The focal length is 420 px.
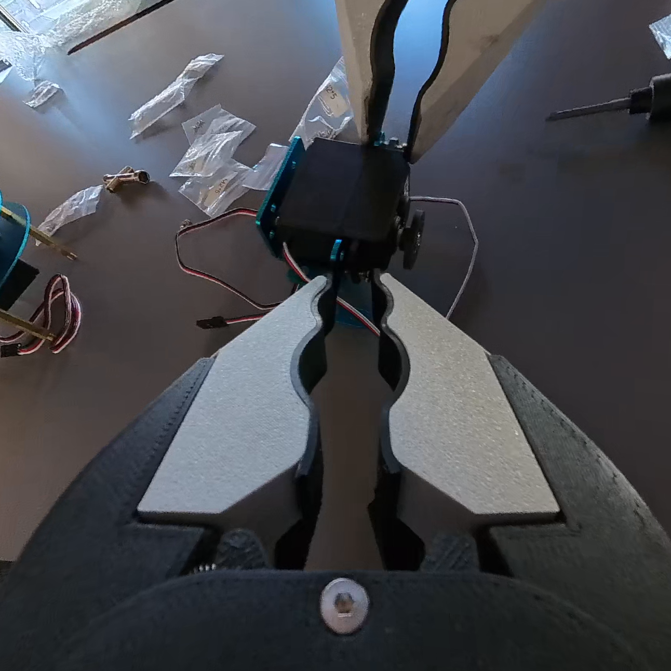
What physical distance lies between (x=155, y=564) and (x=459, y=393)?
5.9cm

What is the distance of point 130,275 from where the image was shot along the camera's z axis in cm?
27.6

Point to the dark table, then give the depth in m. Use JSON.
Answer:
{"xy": [614, 355], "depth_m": 0.137}

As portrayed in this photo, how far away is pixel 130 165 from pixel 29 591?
35.7cm

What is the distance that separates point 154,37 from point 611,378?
55.5cm

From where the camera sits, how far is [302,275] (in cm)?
15.3

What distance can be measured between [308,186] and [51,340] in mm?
220

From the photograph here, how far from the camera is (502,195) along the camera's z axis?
0.182m

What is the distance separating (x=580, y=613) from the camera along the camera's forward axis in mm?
50

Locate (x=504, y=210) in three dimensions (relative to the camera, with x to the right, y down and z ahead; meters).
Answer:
(0.076, -0.056, 0.179)

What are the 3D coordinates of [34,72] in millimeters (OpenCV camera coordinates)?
(-403, -357, 570)

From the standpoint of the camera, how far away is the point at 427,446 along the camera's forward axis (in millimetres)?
75

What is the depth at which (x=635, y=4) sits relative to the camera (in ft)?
0.641

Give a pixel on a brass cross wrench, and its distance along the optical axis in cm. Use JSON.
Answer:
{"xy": [124, 177], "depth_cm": 32.4}

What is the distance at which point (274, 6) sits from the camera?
36.9 centimetres

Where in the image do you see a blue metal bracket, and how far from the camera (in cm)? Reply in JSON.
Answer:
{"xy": [281, 196], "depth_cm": 15.5}

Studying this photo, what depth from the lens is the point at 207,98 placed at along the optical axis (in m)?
0.342
